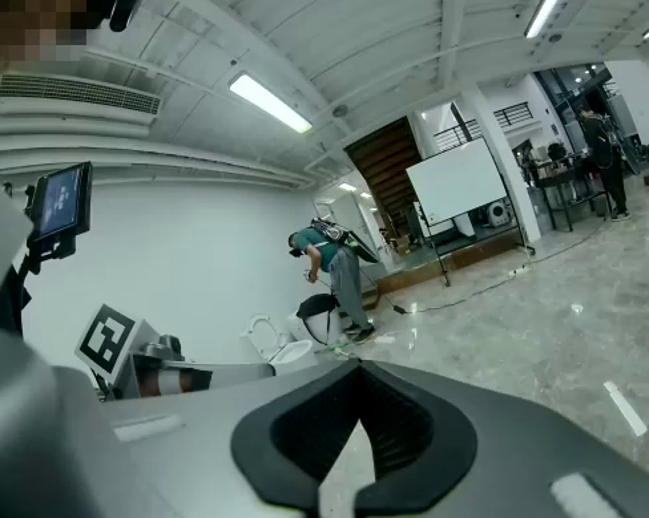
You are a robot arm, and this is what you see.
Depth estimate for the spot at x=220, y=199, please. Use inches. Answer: 100 in from the camera.
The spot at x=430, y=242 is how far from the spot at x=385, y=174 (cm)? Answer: I'd say 177 cm.
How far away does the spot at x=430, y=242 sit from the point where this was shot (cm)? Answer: It's roughly 359 cm from the lens.
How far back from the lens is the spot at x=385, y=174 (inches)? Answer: It's 159 in away.
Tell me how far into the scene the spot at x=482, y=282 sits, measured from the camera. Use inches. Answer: It's about 76 in away.
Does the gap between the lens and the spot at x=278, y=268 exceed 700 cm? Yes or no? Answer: No
